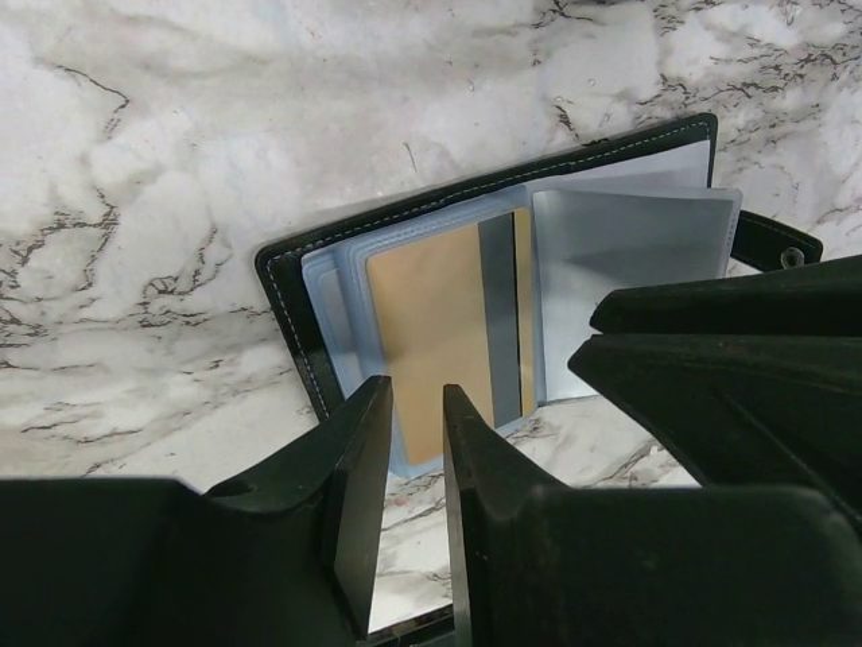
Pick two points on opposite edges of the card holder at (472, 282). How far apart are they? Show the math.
Physical size ≈ 15.7 cm
Edges: (301, 376), (740, 201)
Size in the image = √((740 − 301)² + (376 − 201)²) = 473 px
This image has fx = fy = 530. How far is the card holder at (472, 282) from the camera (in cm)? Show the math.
Distance = focal length × physical size / size in the image = 530 × 15.7 / 473 = 17.6 cm
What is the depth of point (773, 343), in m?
0.115
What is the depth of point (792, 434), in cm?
11.5
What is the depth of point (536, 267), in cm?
17.6
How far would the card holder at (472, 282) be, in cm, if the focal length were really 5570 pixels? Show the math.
Distance = focal length × physical size / size in the image = 5570 × 15.7 / 473 = 184.9 cm
